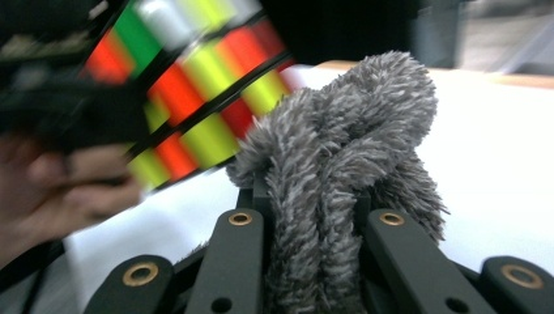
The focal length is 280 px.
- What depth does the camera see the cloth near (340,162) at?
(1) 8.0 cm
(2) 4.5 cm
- 1
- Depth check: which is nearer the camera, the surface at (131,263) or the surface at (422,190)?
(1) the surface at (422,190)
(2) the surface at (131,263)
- 2
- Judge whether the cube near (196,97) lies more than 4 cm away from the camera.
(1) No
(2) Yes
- 2
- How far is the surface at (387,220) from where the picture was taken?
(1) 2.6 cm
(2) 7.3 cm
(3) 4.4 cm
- 2
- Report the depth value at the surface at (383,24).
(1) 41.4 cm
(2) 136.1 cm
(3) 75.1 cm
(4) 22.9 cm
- 2
